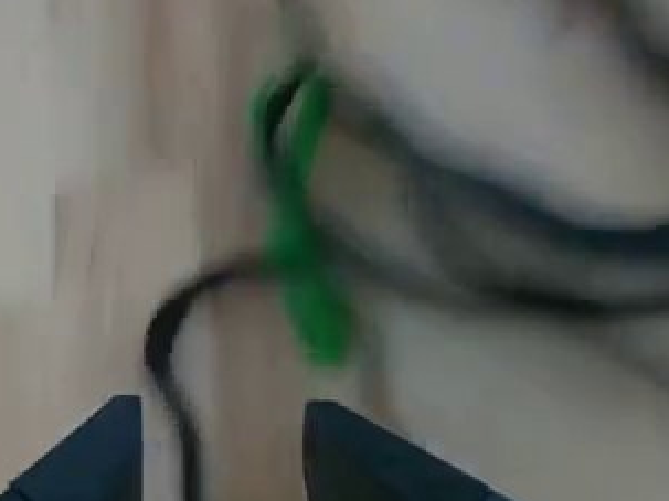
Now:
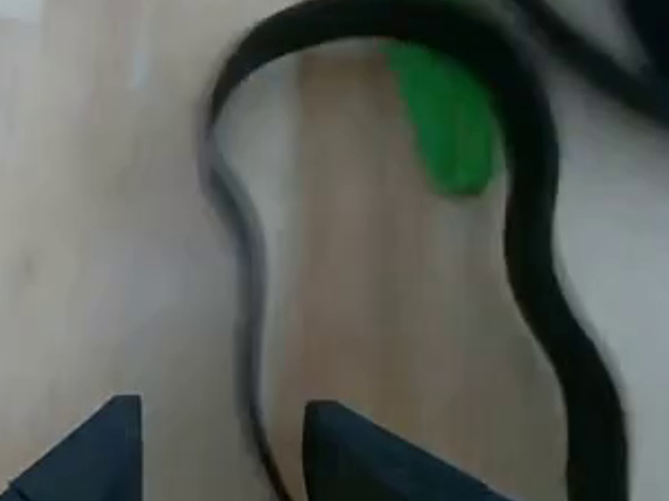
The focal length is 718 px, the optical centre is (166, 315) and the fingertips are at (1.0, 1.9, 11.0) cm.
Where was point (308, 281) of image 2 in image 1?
[232, 439]
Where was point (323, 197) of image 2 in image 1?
[237, 382]
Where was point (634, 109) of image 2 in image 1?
[439, 310]
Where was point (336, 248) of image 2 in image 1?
[249, 415]
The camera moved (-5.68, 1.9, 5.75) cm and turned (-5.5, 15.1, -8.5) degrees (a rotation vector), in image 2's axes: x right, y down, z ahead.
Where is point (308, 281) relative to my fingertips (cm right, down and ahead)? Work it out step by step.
Same point in image 1: (232, 439)
Lens distortion: small
Corrected for the turn = (232, 439) rotated by (5.5, -15.1, 8.5) degrees = (28, 364)
Shift in x = 28 - 308 = -280 px
Pixels from centre = 28 - 166 = -138 px
Depth = (focal length · move right - pixels from centre · move ahead) / shift = (718 · (-5.68) - (-138) · 5.75) / (-280) = (-4078.24 - (-793.5)) / (-280) = -3284.74 / (-280) = 11.7 cm
Right of the camera = (x - centre x) · depth / focal length = (308 - 166) · 11.7 / 718 = 2.3 cm
Down from the camera = (y - centre y) · depth / focal length = (281 - 315) · 11.7 / 718 = -0.6 cm
From the fingertips = (right, down, depth) - fingertips = (2.3, -0.6, 11.7) - (1.0, 1.9, 11.0) = (1.3, -2.5, 0.7) cm
Between the fingers? no
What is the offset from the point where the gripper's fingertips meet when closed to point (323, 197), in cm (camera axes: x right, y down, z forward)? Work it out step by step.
Same point in image 1: (237, 382)
Lens distortion: small
Corrected for the turn = (237, 382) rotated by (5.5, -15.1, 8.5) degrees = (41, 309)
Shift in x = 41 - 323 = -282 px
Pixels from centre = 41 - 166 = -125 px
Depth = (focal length · move right - pixels from centre · move ahead) / shift = (718 · (-5.68) - (-125) · 5.75) / (-282) = (-4078.24 - (-718.75)) / (-282) = -3359.49 / (-282) = 11.9 cm
Right of the camera = (x - centre x) · depth / focal length = (323 - 166) · 11.9 / 718 = 2.6 cm
Down from the camera = (y - centre y) · depth / focal length = (197 - 315) · 11.9 / 718 = -2.0 cm
From the fingertips = (right, down, depth) - fingertips = (2.6, -2.0, 11.9) - (1.0, 1.9, 11.0) = (1.6, -3.9, 0.9) cm
Between the fingers? no
